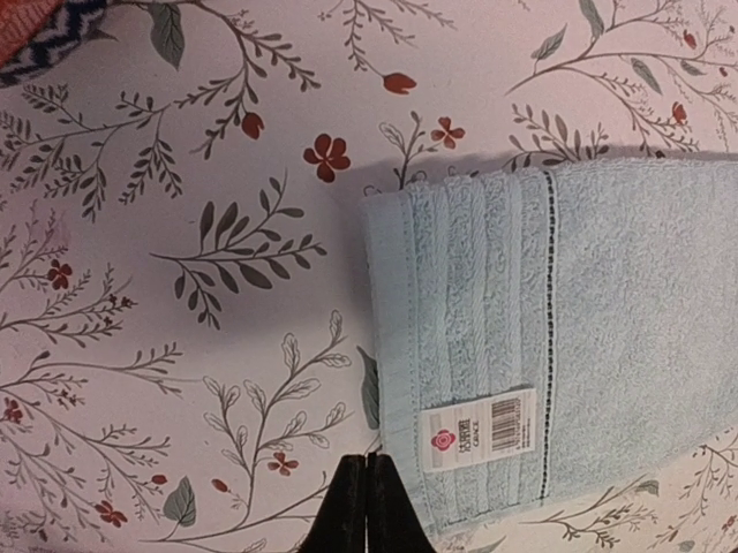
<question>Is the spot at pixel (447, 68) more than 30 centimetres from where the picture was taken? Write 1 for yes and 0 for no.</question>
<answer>0</answer>
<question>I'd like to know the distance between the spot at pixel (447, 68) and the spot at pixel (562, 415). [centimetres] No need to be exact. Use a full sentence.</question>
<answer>The segment joining the spot at pixel (447, 68) and the spot at pixel (562, 415) has a length of 15 centimetres.</answer>
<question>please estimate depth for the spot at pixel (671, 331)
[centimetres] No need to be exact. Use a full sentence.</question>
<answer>The spot at pixel (671, 331) sits 15 centimetres from the camera.</answer>
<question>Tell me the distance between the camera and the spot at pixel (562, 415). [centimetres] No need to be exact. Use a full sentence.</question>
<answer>The estimated depth of the spot at pixel (562, 415) from the camera is 15 centimetres.</answer>
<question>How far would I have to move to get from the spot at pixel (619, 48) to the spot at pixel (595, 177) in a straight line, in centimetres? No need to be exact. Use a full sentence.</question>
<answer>The vector from the spot at pixel (619, 48) to the spot at pixel (595, 177) has a length of 7 centimetres.</answer>
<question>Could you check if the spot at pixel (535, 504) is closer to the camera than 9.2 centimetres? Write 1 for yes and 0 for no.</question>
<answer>0</answer>
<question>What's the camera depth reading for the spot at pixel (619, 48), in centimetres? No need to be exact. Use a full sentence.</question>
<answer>The z-distance from the camera to the spot at pixel (619, 48) is 14 centimetres.</answer>
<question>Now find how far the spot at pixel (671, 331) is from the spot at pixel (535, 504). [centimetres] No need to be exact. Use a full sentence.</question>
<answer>The straight-line distance between the spot at pixel (535, 504) and the spot at pixel (671, 331) is 11 centimetres.</answer>
